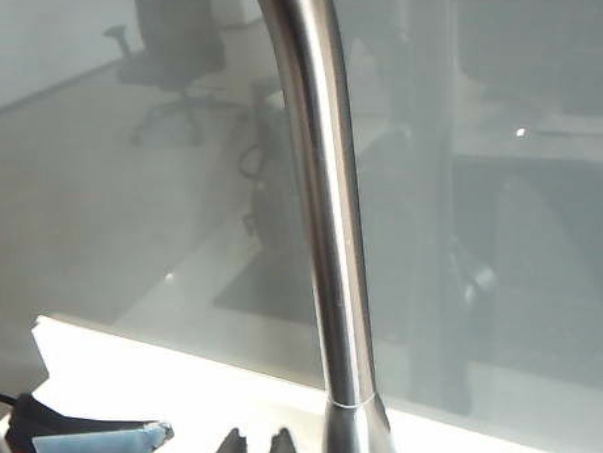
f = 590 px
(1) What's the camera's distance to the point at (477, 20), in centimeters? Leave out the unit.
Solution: 25.0
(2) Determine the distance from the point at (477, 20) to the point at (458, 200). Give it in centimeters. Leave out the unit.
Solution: 8.8
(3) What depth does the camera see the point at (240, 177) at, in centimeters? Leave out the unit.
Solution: 33.9
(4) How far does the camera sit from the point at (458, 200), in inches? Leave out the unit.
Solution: 11.7
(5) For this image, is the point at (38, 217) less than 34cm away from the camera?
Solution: No
